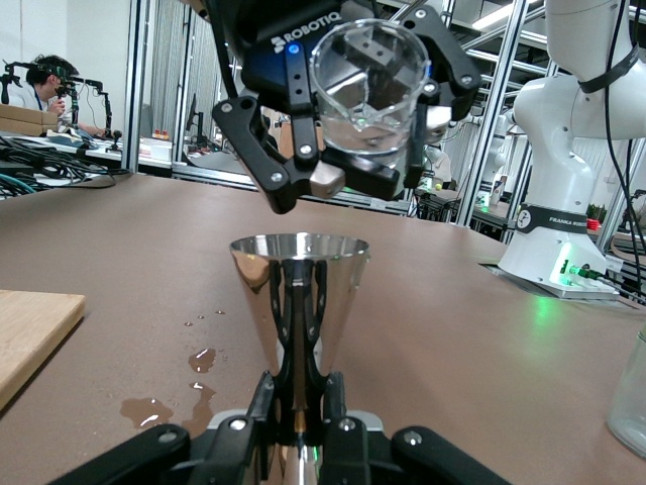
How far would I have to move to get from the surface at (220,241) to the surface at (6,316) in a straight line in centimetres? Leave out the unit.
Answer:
38.7
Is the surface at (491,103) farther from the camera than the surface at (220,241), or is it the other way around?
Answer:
surface at (491,103)
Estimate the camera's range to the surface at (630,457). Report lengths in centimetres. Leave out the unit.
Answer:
29.3
